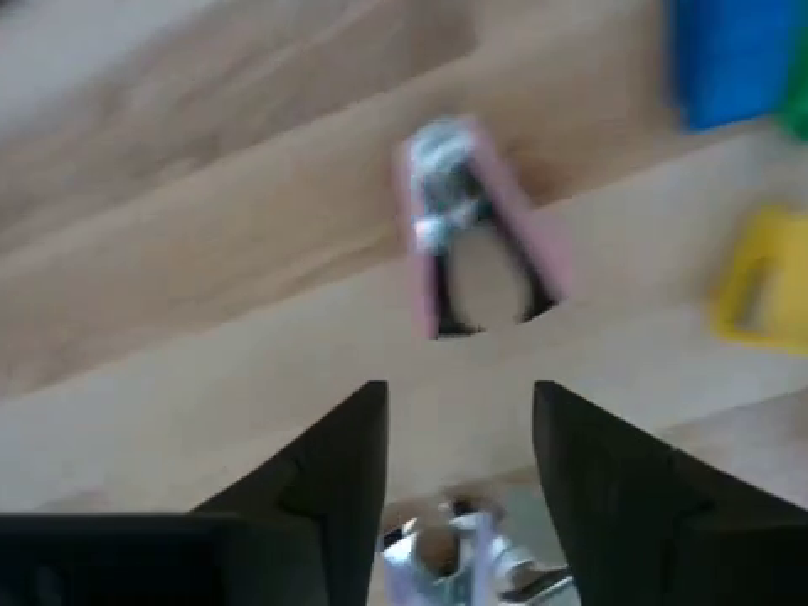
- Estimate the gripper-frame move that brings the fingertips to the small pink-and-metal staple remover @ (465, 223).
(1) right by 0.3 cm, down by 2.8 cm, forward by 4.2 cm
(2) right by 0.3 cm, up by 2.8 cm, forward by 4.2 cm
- 2
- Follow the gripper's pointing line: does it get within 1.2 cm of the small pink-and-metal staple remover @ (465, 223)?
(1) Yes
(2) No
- 2
